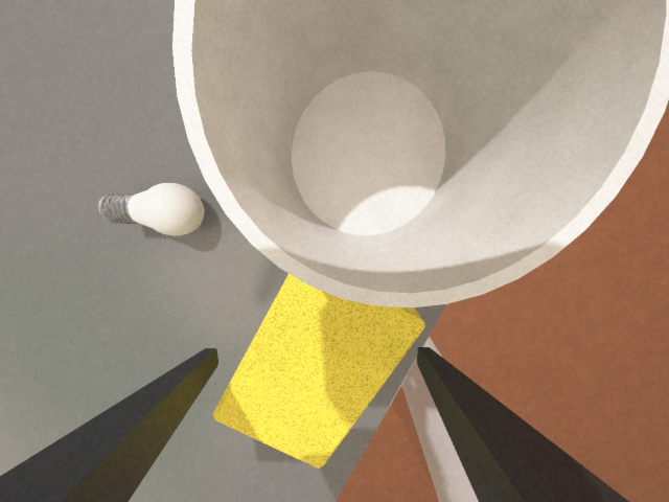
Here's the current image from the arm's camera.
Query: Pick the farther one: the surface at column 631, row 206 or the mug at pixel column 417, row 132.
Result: The surface at column 631, row 206 lies farther out.
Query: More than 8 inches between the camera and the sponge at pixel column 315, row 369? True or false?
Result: false
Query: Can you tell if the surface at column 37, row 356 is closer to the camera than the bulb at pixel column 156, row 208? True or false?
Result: false
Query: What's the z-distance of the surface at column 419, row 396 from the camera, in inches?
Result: About 13.4 inches from the camera.
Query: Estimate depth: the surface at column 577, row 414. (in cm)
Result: 93.2 centimeters from the camera.
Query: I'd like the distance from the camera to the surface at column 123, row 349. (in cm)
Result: The depth is 13.7 centimeters.
